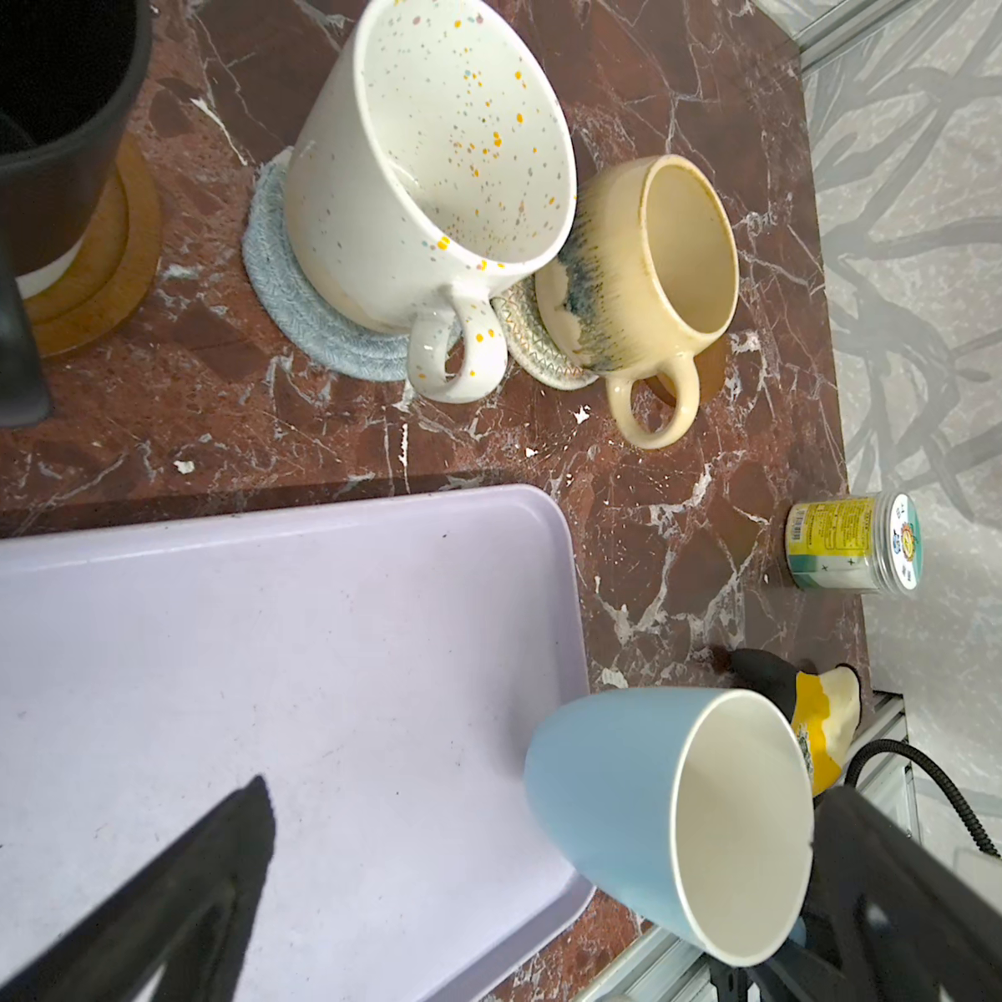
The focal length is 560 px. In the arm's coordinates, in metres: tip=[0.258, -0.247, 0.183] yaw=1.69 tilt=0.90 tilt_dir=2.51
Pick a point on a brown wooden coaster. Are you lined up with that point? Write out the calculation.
Brown wooden coaster: at (108, 280)
Where the gripper would land if it went straight down: (250, 688)
Gap right in the picture: about -0.057 m
Gap up in the picture: about 0.136 m
Picture right, in the arm's axes = (cos(yaw), sin(yaw)) = (cos(1.69), sin(1.69)) = (-0.119, 0.993)
Picture up, in the arm's axes = (-sin(yaw), cos(yaw)) = (-0.993, -0.119)
Move = gap right * picture right + gap up * picture up = -0.057 * (-0.119, 0.993) + 0.136 * (-0.993, -0.119) = (-0.128, -0.073) m
Target = tip + move = (0.258, -0.247) + (-0.128, -0.073) = (0.130, -0.320) m
Distance to move = sqrt((-0.128)^2 + (-0.073)^2) = 0.147 m
Lined up (within 0.02 m)? 0.147 >= 0.02, so no
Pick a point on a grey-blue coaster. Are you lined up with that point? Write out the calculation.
Grey-blue coaster: at (364, 352)
Where the gripper would land if it went straight down: (250, 688)
Gap right in the picture: about 0.037 m
Gap up in the picture: about 0.137 m
Picture right, in the arm's axes = (cos(yaw), sin(yaw)) = (cos(1.69), sin(1.69)) = (-0.119, 0.993)
Picture up, in the arm's axes = (-sin(yaw), cos(yaw)) = (-0.993, -0.119)
Move = gap right * picture right + gap up * picture up = 0.037 * (-0.119, 0.993) + 0.137 * (-0.993, -0.119) = (-0.140, 0.020) m
Target = tip + move = (0.258, -0.247) + (-0.140, 0.020) = (0.118, -0.227) m
Distance to move = sqrt((-0.140)^2 + 0.020^2) = 0.141 m
Lined up (within 0.02 m)? 0.141 >= 0.02, so no
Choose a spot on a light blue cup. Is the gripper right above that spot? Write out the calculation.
Light blue cup: at (670, 787)
Where the gripper would land if it went straight down: (250, 688)
Gap right in the picture: about 0.100 m
Gap up in the picture: about -0.027 m
Picture right, in the arm's axes = (cos(yaw), sin(yaw)) = (cos(1.69), sin(1.69)) = (-0.119, 0.993)
Picture up, in the arm's axes = (-sin(yaw), cos(yaw)) = (-0.993, -0.119)
Move = gap right * picture right + gap up * picture up = 0.100 * (-0.119, 0.993) + (-0.027) * (-0.993, -0.119) = (0.015, 0.103) m
Target = tip + move = (0.258, -0.247) + (0.015, 0.103) = (0.273, -0.144) m
Distance to move = sqrt(0.015^2 + 0.103^2) = 0.104 m
Lined up (within 0.02 m)? 0.104 >= 0.02, so no
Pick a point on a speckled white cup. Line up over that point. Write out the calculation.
Speckled white cup: at (431, 169)
Where the gripper would land if it went straight down: (250, 688)
Gap right in the picture: about 0.055 m
Gap up in the picture: about 0.218 m
Picture right, in the arm's axes = (cos(yaw), sin(yaw)) = (cos(1.69), sin(1.69)) = (-0.119, 0.993)
Picture up, in the arm's axes = (-sin(yaw), cos(yaw)) = (-0.993, -0.119)
Move = gap right * picture right + gap up * picture up = 0.055 * (-0.119, 0.993) + 0.218 * (-0.993, -0.119) = (-0.223, 0.029) m
Target = tip + move = (0.258, -0.247) + (-0.223, 0.029) = (0.035, -0.218) m
Distance to move = sqrt((-0.223)^2 + 0.029^2) = 0.225 m
Lined up before moving (within 0.02 m)? 0.225 >= 0.02, so no
